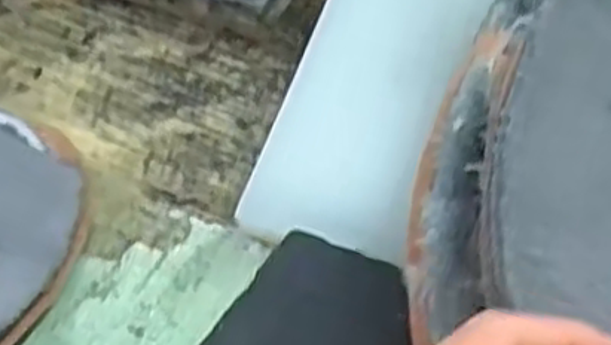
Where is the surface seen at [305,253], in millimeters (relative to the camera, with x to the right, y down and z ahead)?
(0, 38, 434)

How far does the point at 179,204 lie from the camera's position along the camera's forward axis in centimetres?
49.9

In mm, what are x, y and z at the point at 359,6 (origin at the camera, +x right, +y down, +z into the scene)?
(30, -92, 505)

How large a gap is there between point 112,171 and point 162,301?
0.097m

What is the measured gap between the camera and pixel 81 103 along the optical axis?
0.569 m

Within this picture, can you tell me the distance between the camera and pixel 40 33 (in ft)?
2.039

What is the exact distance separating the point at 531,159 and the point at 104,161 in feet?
0.913

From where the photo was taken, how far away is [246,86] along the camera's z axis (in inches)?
22.65

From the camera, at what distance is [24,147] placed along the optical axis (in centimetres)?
52.3

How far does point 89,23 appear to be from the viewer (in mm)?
628

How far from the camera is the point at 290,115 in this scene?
18.90 inches

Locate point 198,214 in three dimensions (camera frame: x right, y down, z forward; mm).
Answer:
(-56, 22, 494)

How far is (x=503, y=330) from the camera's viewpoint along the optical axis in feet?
0.709

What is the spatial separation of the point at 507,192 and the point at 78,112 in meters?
0.321

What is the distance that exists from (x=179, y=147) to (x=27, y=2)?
0.194m

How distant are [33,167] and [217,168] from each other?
0.097m

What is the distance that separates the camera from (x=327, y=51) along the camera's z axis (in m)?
0.495
